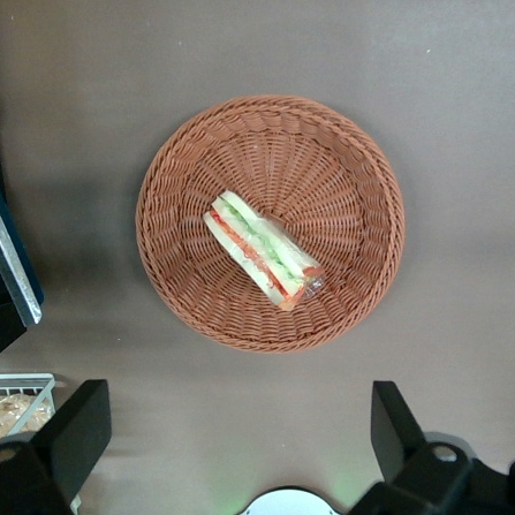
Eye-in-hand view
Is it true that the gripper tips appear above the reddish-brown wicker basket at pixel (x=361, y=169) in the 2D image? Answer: no
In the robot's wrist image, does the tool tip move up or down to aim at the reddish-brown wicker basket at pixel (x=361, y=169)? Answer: up
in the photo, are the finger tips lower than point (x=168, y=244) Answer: yes
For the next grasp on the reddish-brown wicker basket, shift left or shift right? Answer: right
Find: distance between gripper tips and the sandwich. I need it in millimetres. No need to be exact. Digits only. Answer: 297
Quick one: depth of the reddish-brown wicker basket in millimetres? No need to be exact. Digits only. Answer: 486
